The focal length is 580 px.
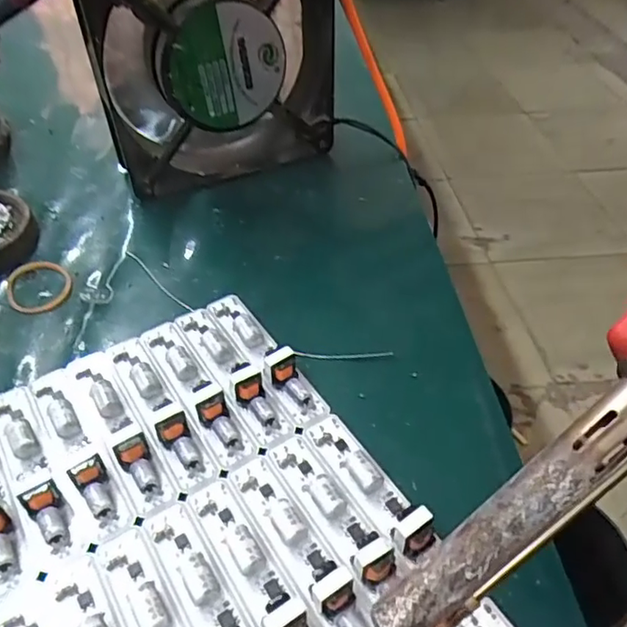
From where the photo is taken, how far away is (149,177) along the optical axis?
311mm

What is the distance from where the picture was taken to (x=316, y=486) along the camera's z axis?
183 mm

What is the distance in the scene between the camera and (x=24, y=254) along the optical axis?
281mm

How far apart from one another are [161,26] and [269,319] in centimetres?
14.8

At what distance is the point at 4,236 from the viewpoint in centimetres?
28.6

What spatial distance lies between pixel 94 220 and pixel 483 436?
0.22 m

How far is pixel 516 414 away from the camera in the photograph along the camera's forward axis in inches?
43.70

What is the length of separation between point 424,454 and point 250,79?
0.21m

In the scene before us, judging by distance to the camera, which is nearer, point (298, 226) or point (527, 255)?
point (298, 226)

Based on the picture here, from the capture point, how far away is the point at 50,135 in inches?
14.99

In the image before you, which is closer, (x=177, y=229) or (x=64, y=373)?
(x=64, y=373)

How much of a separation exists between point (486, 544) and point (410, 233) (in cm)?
18.1

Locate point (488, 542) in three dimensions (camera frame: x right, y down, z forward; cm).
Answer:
(4.1, 5.3, 13.3)

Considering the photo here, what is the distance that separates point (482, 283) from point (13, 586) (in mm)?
1358

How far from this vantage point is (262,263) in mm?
280

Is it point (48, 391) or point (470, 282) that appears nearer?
point (48, 391)

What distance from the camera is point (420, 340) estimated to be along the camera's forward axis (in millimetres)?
238

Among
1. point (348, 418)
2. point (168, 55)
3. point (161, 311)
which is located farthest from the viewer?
point (168, 55)

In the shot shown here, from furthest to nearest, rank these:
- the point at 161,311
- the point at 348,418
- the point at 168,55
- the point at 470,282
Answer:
the point at 470,282
the point at 168,55
the point at 161,311
the point at 348,418

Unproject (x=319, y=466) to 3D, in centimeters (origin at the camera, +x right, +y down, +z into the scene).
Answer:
(0.2, 5.2, 19.5)

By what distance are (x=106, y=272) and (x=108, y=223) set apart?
4.3 centimetres

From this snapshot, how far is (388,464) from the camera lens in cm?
19.8

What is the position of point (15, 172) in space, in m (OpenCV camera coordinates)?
(-0.176, -0.084, 0.342)
